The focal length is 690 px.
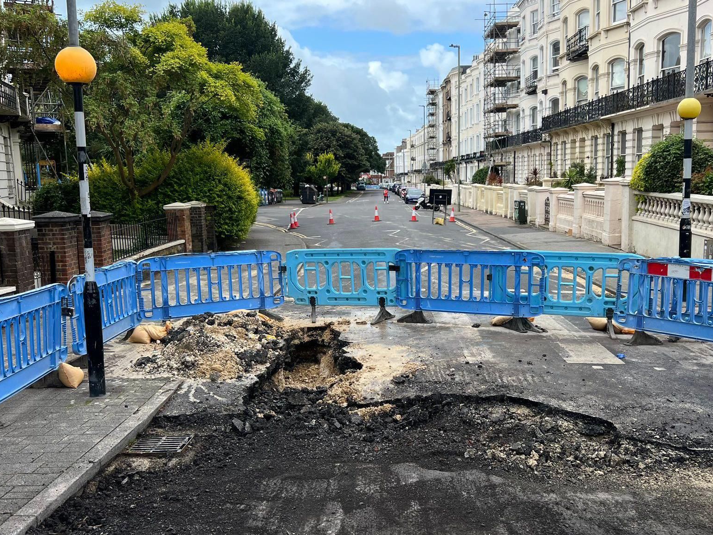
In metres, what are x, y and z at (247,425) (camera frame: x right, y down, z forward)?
(-1.02, 1.49, 6.53)

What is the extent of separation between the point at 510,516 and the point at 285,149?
135 ft

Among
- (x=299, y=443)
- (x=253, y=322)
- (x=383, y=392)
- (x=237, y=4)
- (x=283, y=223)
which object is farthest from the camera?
(x=237, y=4)

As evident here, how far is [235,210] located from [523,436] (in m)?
16.4

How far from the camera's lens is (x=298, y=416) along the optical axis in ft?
22.3

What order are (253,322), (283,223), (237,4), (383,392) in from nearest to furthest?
(383,392) → (253,322) → (283,223) → (237,4)

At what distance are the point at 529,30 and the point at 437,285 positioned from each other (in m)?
45.8

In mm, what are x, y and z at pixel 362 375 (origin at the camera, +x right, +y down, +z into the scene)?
(75, 1257, 7982)

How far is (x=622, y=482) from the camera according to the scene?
17.1 ft

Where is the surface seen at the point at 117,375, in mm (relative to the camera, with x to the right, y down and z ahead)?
(-2835, 1284, 8293)

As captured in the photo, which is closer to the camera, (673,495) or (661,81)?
(673,495)

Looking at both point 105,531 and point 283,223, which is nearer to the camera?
point 105,531

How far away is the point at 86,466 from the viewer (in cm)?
559

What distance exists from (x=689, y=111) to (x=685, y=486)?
732 centimetres

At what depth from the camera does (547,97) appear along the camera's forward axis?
46.3 m

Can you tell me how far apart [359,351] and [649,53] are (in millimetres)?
24548

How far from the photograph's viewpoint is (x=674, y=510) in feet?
15.5

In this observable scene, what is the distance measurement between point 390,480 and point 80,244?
367 inches

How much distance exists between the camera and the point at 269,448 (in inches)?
239

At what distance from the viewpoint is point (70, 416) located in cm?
685

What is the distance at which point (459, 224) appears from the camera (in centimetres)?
3317

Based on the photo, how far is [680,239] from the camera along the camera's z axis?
10.9 metres

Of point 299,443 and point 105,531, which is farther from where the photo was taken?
point 299,443
